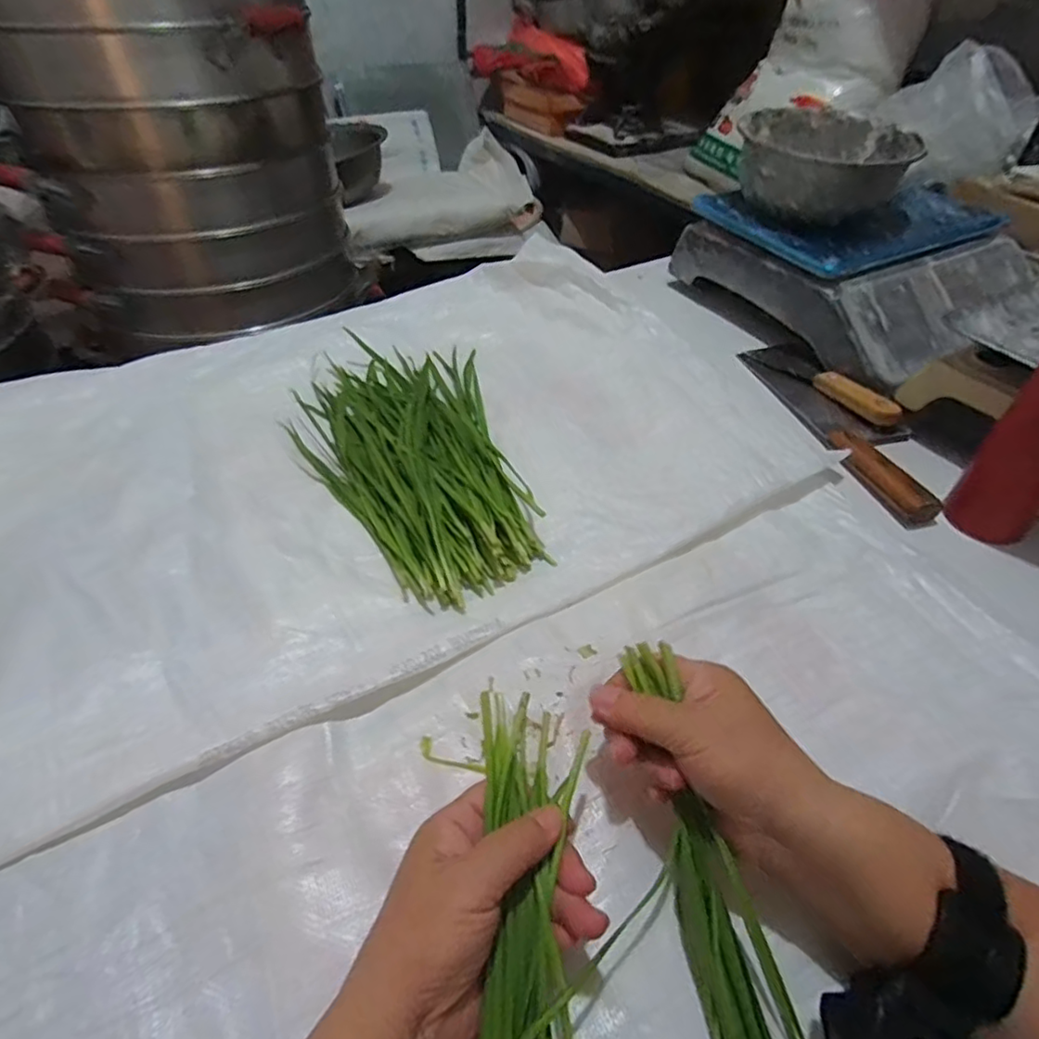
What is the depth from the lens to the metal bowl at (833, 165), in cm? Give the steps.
Edges: (741, 151), (924, 156)
Physical span across the line of sight ≈ 22.2 cm
Apparent span = √((924 - 741)² + (156 - 151)²) = 183 px
Focal length ≈ 600 px
Depth = focal length × physical span / apparent span = 600 × 22.2 / 183 = 72.8 cm
